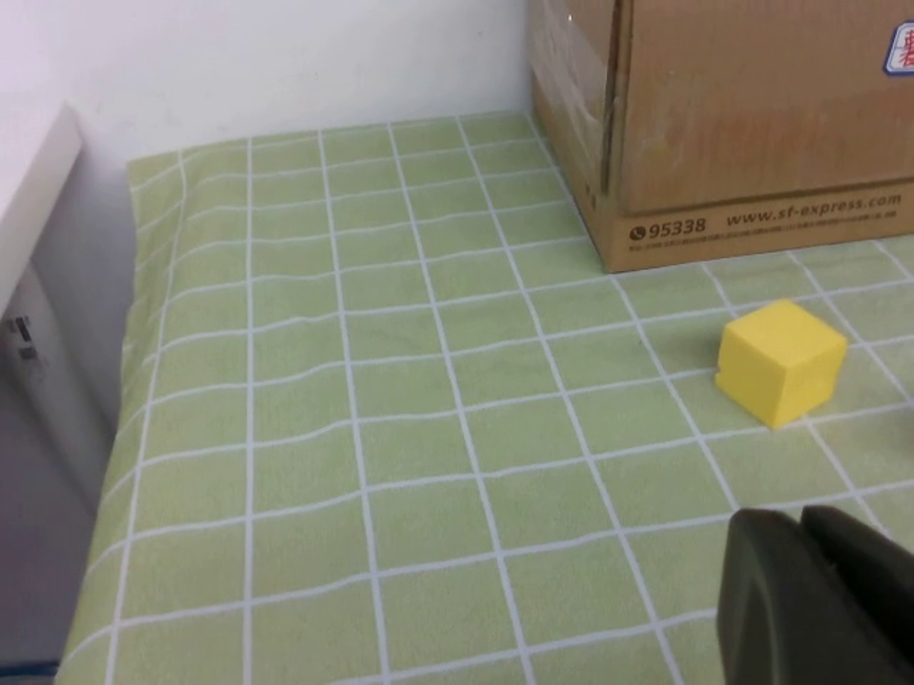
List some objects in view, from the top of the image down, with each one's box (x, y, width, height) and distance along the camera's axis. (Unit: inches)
1. brown cardboard box: [528, 0, 386, 271], 16.1 in
2. yellow cube: [715, 300, 132, 128], 14.2 in

